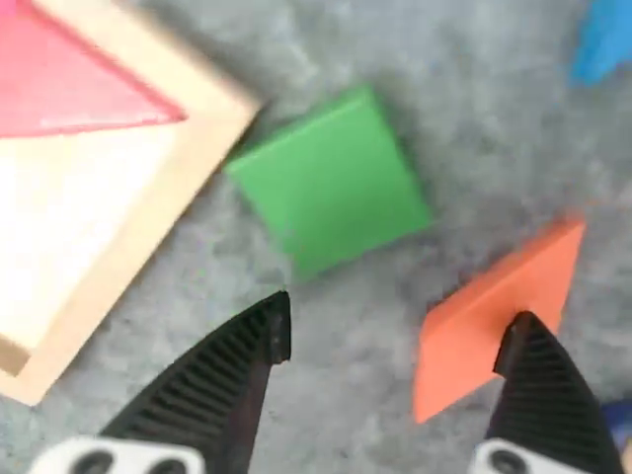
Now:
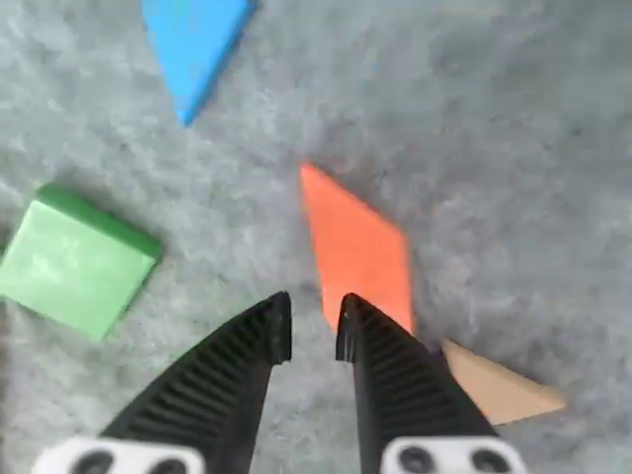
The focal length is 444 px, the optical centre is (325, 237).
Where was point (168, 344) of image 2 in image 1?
[361, 293]
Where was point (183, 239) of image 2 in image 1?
[455, 196]
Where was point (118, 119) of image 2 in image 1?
[483, 33]
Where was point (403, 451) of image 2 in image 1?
on the gripper
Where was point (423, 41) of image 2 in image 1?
out of view
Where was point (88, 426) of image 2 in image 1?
hidden
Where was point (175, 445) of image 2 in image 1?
on the gripper
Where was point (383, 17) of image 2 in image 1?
out of view
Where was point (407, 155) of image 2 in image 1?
out of view
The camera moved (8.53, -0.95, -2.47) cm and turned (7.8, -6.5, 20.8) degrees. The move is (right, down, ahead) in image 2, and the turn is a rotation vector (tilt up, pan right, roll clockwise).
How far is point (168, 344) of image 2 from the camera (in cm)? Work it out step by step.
Same point in image 1: (361, 293)
Lens distortion: small
Without the rotation = (361, 293) rotated by (-7.8, 6.5, -20.8) degrees = (443, 330)
Shift in x = 443 - 168 = 275 px
Pixels from centre = 443 - 325 = 118 px
Depth = (focal length × move right - pixels from centre × move ahead) / shift = (444 × 8.53 - 118 × (-2.47)) / 275 = (3787.32 - (-291.46)) / 275 = 4078.78 / 275 = 14.8 cm
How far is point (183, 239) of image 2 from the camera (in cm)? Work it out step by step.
Same point in image 1: (455, 196)
Lens distortion: small
Without the rotation = (455, 196) rotated by (-7.8, 6.5, -20.8) degrees = (496, 201)
Shift in x = 496 - 183 = 313 px
Pixels from centre = 496 - 325 = 171 px
Depth = (focal length × move right - pixels from centre × move ahead) / shift = (444 × 8.53 - 171 × (-2.47)) / 313 = (3787.32 - (-422.37)) / 313 = 4209.69 / 313 = 13.4 cm
